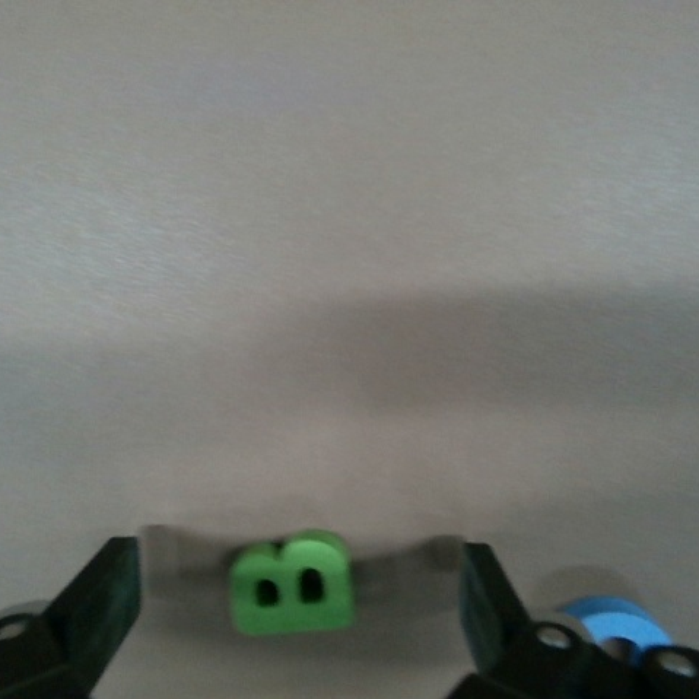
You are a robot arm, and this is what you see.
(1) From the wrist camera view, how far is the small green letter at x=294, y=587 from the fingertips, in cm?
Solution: Close to 1.5 cm.
